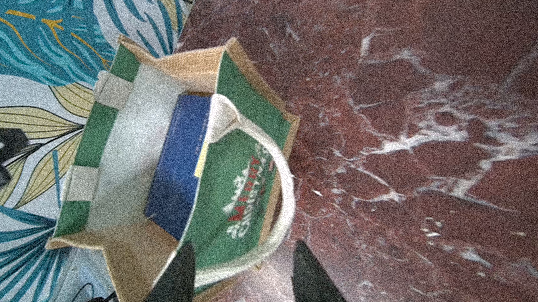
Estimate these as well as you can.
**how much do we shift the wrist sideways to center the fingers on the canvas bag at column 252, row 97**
1.1 cm right

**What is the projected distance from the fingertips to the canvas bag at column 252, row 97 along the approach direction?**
18.1 cm

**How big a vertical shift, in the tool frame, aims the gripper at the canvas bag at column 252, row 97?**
0.6 cm up

